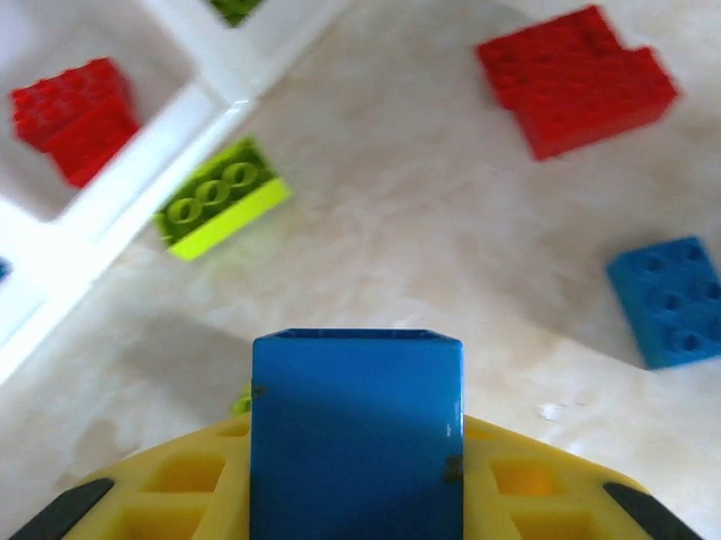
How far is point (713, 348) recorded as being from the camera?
0.537 feet

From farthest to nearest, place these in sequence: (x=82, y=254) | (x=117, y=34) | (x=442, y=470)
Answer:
(x=117, y=34)
(x=82, y=254)
(x=442, y=470)

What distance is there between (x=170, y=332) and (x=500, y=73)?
0.206m

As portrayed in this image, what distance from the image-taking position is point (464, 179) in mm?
221

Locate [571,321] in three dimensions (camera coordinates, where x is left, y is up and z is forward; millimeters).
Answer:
(-96, -21, 194)

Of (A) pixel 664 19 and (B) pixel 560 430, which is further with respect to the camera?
(A) pixel 664 19

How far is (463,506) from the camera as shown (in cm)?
5.8

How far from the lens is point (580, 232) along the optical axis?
0.672 feet

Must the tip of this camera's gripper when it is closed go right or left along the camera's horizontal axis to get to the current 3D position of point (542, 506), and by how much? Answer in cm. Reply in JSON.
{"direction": "right", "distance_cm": 2.4}

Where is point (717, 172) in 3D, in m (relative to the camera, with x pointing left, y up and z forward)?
(-0.168, 0.047, 0.203)

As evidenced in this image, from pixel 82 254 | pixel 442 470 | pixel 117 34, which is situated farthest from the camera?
pixel 117 34

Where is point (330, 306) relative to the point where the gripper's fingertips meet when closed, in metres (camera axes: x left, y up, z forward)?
(0.012, 0.018, 0.120)

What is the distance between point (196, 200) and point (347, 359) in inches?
6.95

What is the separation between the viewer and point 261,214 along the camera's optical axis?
0.233 meters

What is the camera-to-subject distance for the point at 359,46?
0.254m

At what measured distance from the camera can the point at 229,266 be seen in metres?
0.228

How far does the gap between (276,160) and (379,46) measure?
3.52 inches

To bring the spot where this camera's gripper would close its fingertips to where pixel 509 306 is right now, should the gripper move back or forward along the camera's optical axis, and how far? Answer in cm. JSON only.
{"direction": "forward", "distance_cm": 10.7}

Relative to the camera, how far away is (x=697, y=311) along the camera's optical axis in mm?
169

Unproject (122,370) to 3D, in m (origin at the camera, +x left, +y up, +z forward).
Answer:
(0.116, -0.049, 0.221)

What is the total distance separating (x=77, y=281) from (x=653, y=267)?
250 mm

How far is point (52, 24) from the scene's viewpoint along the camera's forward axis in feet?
0.926

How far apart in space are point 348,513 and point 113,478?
0.034 m

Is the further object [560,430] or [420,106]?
[420,106]

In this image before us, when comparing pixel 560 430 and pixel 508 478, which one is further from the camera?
pixel 560 430

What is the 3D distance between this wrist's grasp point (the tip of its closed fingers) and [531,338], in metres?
0.128

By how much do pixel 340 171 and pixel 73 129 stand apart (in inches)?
5.73
